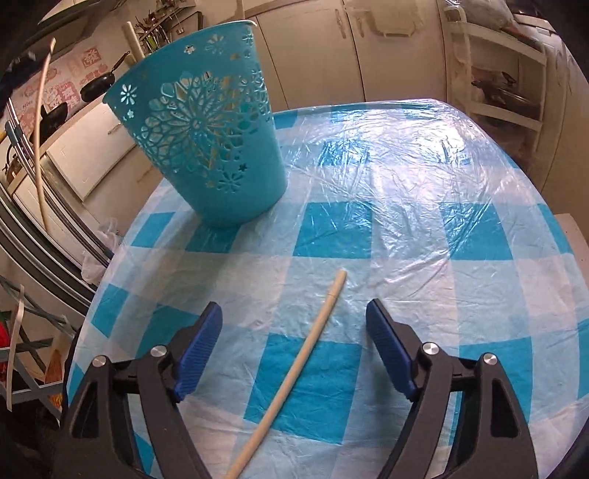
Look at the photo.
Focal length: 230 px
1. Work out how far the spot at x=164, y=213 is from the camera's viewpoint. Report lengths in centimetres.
Around 25.2 cm
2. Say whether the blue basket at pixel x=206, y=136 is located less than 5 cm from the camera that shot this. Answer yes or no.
No
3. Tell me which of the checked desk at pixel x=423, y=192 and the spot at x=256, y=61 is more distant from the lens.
The checked desk at pixel x=423, y=192
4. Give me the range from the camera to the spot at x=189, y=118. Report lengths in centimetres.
Around 11.4 cm
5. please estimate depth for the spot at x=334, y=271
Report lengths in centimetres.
Around 14.4 cm
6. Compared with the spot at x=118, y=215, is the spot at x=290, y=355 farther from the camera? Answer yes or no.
No
